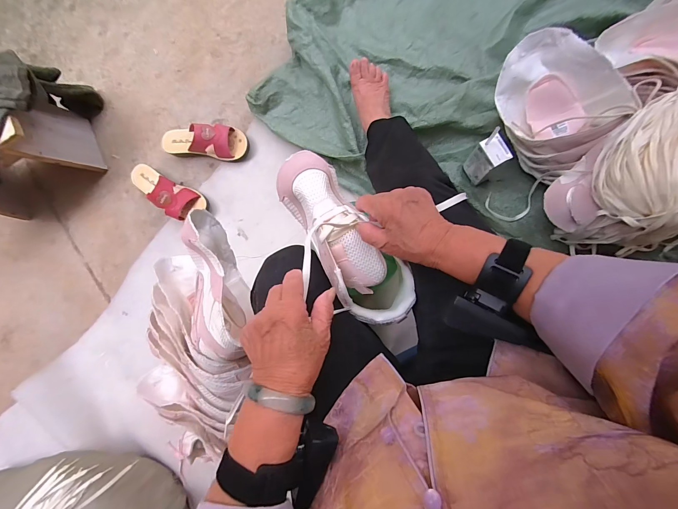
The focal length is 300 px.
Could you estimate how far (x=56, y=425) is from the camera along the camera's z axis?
2.667ft

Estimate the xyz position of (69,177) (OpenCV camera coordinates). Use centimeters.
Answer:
(-73.9, -20.9, 82.5)

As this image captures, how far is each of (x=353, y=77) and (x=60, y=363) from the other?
106.5 centimetres

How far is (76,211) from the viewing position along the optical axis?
84.3cm

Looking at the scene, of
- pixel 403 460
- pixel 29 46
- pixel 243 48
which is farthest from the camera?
pixel 29 46

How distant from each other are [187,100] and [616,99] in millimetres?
939

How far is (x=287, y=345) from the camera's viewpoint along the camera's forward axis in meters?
0.265

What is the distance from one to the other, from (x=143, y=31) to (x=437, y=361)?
1.090 metres

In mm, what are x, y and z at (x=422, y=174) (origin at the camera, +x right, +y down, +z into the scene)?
(107, -102, 386)

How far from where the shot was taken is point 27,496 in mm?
634

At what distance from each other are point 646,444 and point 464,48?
2.565ft

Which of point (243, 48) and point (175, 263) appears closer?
point (175, 263)

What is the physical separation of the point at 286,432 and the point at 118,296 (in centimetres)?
80.2

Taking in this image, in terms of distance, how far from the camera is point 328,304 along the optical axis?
31.3 centimetres

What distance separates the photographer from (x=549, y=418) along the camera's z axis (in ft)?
0.680

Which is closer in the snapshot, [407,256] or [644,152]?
[407,256]

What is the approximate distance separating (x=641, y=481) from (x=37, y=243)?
4.160ft

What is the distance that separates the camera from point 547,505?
0.525ft

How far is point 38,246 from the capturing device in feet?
2.870

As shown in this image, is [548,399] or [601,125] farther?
[601,125]

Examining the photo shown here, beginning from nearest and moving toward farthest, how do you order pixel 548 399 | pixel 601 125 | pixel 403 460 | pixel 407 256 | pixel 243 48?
1. pixel 403 460
2. pixel 548 399
3. pixel 407 256
4. pixel 601 125
5. pixel 243 48

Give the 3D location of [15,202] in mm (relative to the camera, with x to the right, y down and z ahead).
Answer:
(-880, -141, 818)

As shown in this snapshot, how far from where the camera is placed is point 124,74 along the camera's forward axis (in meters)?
0.838
